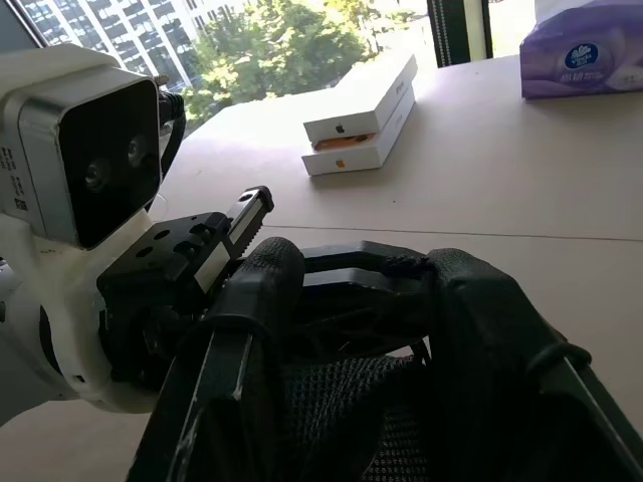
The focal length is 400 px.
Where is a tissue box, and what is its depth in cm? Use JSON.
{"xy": [365, 151], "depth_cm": 40.4}
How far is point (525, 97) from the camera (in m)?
0.408
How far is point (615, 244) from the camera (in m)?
0.239
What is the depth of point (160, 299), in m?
0.107
